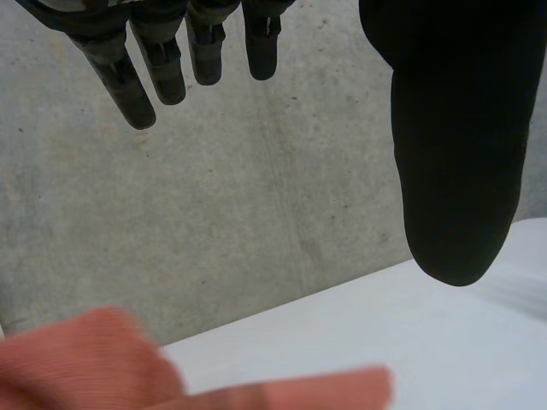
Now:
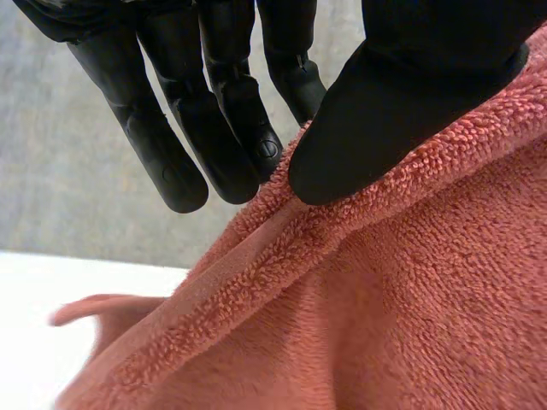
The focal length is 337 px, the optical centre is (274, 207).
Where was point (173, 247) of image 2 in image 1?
[209, 310]
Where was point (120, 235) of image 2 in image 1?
[161, 321]
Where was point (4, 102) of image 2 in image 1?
[16, 256]
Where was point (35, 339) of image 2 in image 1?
out of view
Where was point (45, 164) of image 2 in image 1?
[73, 291]
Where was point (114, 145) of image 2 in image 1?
[123, 250]
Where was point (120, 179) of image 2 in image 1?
[141, 276]
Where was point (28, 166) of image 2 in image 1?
[59, 300]
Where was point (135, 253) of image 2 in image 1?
[180, 330]
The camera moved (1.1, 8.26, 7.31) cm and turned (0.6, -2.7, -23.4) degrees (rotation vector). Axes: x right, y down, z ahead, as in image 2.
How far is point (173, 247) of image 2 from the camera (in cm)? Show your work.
Same point in image 1: (209, 310)
Lens distortion: small
With the camera's turn undone = (209, 310) rotated by (-0.6, 2.7, 23.4) degrees = (189, 282)
Parallax in y = 282 − 247 = 35 px
Pixels from centre = 282 − 207 = 75 px
Depth = (focal length × move down − pixels from centre × move ahead) / parallax = (337 × 8.26 − 75 × 7.31) / 35 = (2783.62 − 548.25) / 35 = 2235.37 / 35 = 63.9 cm
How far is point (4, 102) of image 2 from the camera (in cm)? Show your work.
Same point in image 1: (16, 256)
Lens distortion: small
With the camera's turn undone = (16, 256) rotated by (-0.6, 2.7, 23.4) degrees = (41, 158)
Parallax in y = 158 − 102 = 56 px
Pixels from centre = 158 − 207 = -49 px
Depth = (focal length × move down − pixels from centre × move ahead) / parallax = (337 × 8.26 − (-49) × 7.31) / 56 = (2783.62 − (-358.19)) / 56 = 3141.81 / 56 = 56.1 cm
